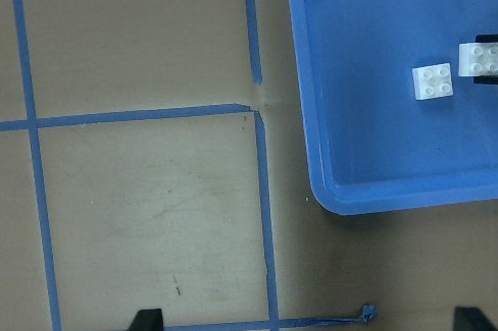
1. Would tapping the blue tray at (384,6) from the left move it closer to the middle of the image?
no
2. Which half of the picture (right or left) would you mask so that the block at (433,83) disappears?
right
